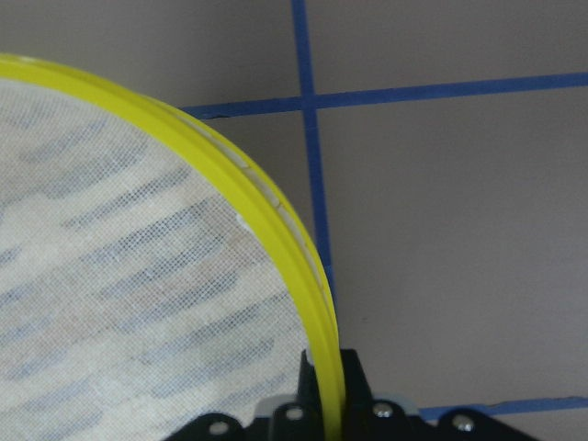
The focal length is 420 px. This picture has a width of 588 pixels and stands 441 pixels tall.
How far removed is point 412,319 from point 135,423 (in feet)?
0.691

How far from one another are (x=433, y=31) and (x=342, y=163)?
113 mm

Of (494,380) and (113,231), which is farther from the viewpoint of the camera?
(494,380)

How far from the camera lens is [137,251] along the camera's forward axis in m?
0.150

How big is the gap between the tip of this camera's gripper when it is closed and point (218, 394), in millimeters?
41

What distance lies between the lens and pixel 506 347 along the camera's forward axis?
1.029ft

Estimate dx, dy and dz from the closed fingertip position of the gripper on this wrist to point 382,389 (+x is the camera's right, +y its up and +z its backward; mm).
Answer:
(51, -68, -157)

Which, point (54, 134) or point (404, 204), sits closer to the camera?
point (54, 134)

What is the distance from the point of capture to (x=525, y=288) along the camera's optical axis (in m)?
0.311

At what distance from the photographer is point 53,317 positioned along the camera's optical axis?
156 millimetres

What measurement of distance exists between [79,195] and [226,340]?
7.2 cm

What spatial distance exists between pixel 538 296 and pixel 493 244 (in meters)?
0.051

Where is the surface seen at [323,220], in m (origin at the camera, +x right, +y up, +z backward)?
(0.018, -0.002, -0.311)

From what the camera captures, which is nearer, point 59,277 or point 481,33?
point 59,277

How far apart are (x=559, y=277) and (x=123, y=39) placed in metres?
0.362

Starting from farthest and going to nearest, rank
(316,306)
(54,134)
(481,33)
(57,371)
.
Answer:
(481,33)
(57,371)
(54,134)
(316,306)

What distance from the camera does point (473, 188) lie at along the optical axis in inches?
12.11

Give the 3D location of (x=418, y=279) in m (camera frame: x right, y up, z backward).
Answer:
(0.087, -0.046, -0.312)

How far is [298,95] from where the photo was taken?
306 mm

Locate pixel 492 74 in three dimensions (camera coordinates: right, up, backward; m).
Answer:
(0.138, 0.102, -0.302)

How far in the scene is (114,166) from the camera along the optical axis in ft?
0.464

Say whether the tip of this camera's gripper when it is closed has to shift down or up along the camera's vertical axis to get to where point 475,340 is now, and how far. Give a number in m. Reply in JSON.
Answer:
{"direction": "down", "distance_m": 0.031}

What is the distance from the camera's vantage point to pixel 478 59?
30.2cm

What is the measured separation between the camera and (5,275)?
0.154 meters

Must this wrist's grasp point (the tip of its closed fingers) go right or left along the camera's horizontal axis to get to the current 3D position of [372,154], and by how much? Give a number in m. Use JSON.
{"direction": "right", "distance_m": 0.042}

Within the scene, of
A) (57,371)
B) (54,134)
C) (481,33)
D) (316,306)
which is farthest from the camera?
(481,33)

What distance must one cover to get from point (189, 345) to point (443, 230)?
21.4cm
